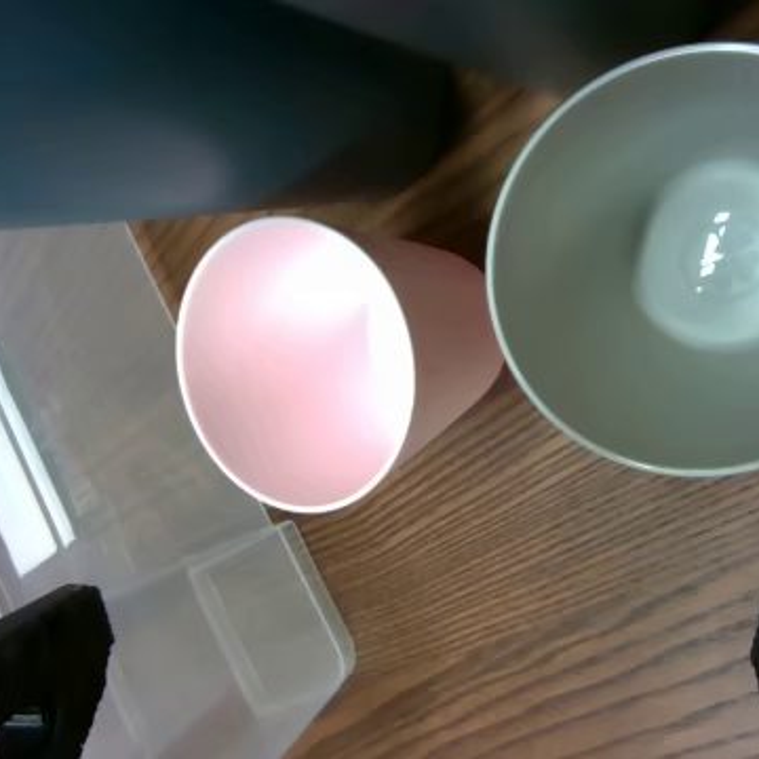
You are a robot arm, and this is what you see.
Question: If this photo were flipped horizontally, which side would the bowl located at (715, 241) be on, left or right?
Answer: left

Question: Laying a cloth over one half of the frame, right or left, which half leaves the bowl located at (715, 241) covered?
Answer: right

